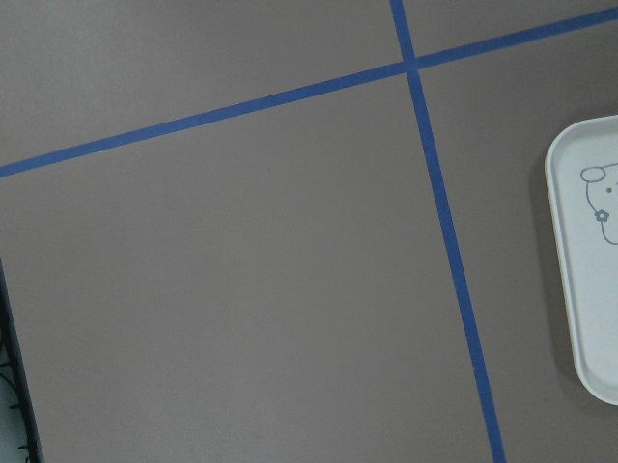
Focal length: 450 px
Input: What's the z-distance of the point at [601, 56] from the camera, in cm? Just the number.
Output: 35.2
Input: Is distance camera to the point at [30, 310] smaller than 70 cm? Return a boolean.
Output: True
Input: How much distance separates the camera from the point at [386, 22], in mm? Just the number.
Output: 371
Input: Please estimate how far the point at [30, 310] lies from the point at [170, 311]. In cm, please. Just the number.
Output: 13.5
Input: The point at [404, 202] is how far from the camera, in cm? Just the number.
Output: 37.1
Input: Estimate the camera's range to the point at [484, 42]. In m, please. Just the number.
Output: 0.362
